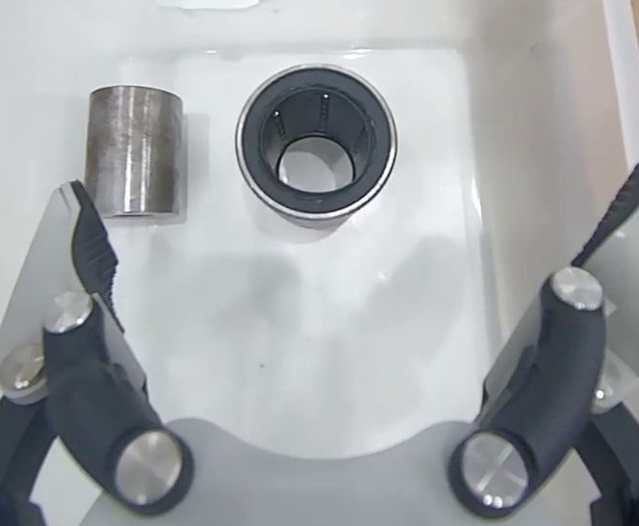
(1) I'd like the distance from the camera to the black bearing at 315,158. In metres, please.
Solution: 0.210 metres
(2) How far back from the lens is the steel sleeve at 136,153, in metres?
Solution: 0.176 metres
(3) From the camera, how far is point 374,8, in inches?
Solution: 6.8 inches
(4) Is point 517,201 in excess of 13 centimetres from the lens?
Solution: yep
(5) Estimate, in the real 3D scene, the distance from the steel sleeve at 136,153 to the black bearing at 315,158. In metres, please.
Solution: 0.077 metres
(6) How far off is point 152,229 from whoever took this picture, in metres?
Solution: 0.213 metres
